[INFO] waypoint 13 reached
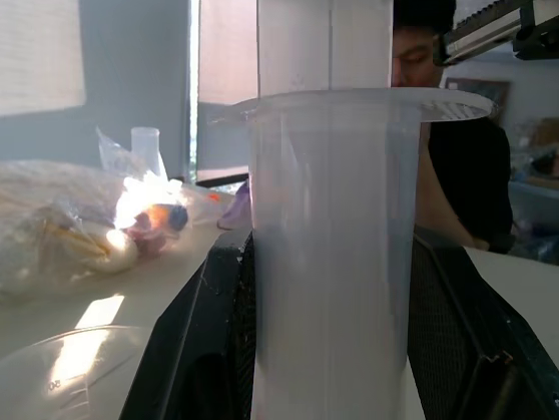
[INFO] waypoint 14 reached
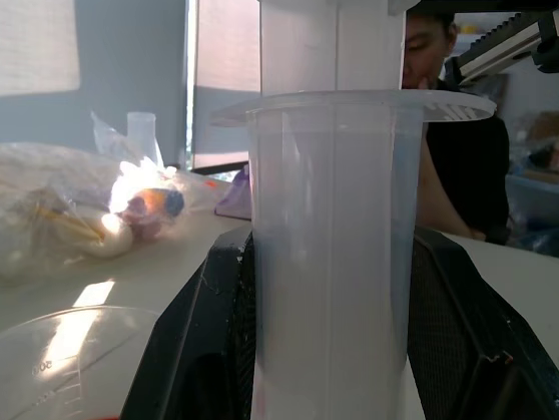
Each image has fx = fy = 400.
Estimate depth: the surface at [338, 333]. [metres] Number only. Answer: 0.082
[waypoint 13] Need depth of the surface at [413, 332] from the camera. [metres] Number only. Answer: 0.084
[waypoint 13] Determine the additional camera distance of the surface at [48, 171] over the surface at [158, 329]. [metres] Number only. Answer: 0.482
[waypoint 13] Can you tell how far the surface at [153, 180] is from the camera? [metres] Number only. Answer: 0.648
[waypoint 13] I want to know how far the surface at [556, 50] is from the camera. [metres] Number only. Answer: 0.112
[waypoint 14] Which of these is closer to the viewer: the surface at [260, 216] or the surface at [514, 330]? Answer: surface at [514, 330]
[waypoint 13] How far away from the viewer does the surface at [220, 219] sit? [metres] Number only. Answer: 0.634
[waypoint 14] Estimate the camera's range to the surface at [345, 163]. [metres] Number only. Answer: 0.075
